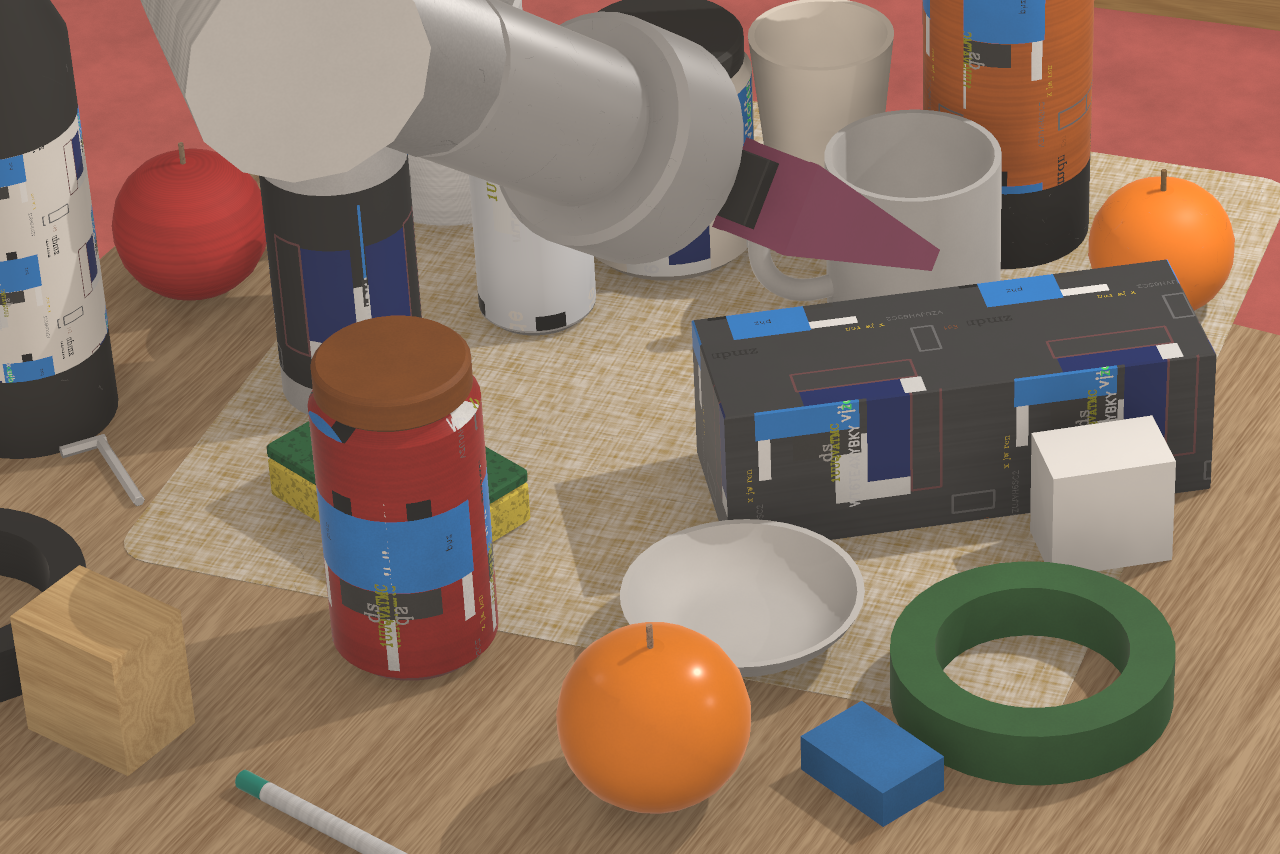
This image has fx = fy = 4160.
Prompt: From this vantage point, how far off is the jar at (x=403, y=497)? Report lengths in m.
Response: 1.6

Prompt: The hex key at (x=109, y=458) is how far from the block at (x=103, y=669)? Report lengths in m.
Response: 0.2

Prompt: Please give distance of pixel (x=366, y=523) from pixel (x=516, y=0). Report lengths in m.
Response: 0.4

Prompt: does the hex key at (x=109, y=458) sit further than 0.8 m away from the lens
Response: Yes

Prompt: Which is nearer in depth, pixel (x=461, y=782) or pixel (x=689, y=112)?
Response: pixel (x=689, y=112)

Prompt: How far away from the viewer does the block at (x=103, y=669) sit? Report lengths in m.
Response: 1.6

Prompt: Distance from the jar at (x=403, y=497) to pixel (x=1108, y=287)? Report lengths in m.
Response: 0.3

